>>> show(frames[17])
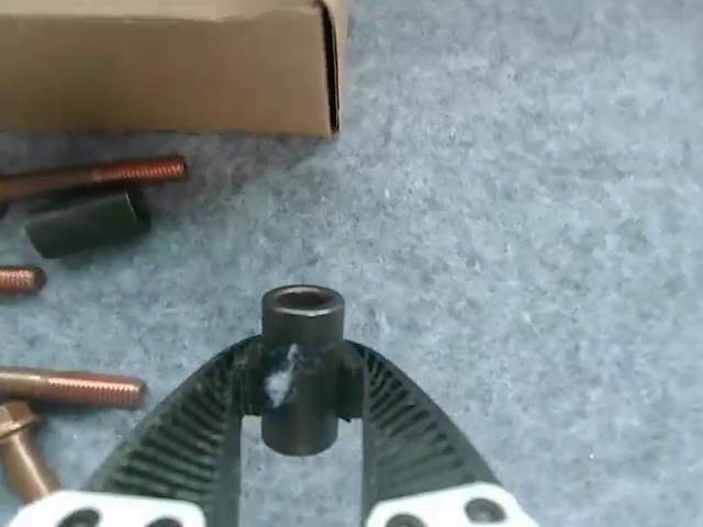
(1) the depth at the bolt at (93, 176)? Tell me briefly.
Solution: Its depth is about 6.6 inches.
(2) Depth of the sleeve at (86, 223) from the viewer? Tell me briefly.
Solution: Approximately 6.3 inches.
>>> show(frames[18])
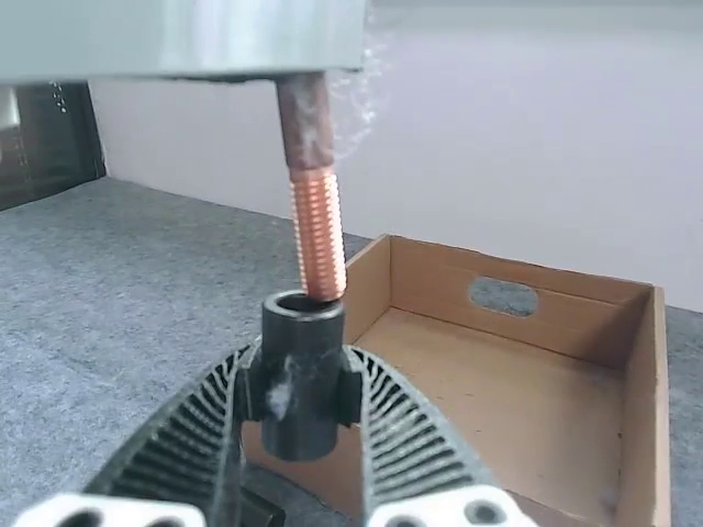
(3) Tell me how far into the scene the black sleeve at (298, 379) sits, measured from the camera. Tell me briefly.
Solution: 4.2 inches.
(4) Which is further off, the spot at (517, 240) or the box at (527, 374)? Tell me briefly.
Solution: the spot at (517, 240)
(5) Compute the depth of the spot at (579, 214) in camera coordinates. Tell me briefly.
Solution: Close to 16.2 inches.
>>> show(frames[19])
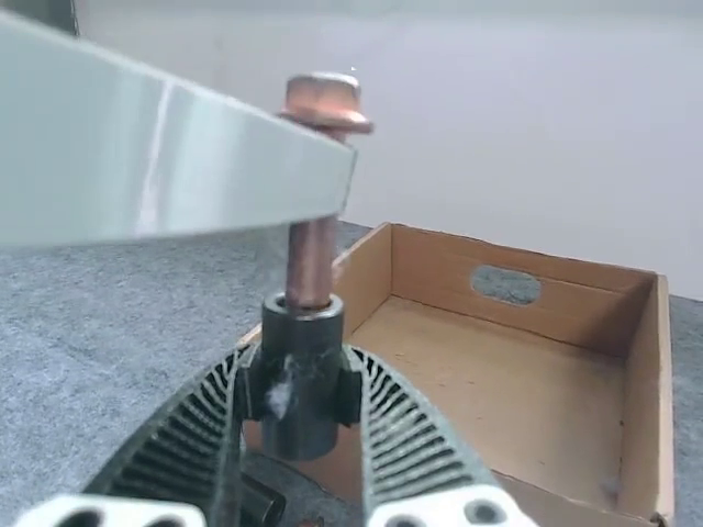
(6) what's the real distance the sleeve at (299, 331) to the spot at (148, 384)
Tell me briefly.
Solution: 9.8 inches or so.
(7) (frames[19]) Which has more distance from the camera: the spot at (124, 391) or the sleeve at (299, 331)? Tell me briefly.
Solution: I think the spot at (124, 391).
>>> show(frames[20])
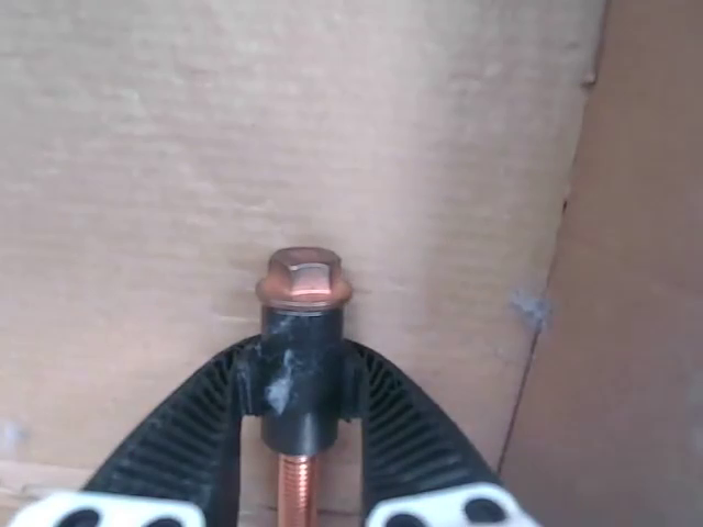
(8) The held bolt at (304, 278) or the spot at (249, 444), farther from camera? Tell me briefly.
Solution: The spot at (249, 444), I'd say.
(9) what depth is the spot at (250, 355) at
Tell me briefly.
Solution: Around 4.4 inches.
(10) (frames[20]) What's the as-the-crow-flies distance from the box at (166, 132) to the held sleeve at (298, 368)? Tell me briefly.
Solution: It comes to 2.4 inches.
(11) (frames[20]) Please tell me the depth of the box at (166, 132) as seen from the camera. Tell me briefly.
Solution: Roughly 4.6 inches.
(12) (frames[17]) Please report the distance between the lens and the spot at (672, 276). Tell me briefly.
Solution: I'd estimate 6.4 inches.
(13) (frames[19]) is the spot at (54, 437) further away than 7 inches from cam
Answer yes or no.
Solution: yes
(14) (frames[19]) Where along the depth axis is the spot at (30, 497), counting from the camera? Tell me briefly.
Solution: Maybe 9.7 inches.
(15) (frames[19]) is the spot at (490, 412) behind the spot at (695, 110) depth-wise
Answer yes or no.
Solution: no
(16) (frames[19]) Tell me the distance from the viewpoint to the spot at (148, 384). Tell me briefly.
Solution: It's about 12.5 inches away.
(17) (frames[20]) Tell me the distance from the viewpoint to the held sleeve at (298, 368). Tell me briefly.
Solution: 4.2 inches.
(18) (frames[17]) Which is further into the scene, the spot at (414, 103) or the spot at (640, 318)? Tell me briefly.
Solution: The spot at (414, 103), by depth.
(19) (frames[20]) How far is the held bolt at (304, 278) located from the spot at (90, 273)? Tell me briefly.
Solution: My estimate is 2.3 inches.
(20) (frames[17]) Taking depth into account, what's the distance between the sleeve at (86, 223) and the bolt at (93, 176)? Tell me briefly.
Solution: Roughly 0.8 inches in a straight line.
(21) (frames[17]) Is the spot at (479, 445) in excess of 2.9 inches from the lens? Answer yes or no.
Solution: yes
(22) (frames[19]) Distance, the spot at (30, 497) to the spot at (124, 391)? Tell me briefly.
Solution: Around 3.1 inches, point to point.
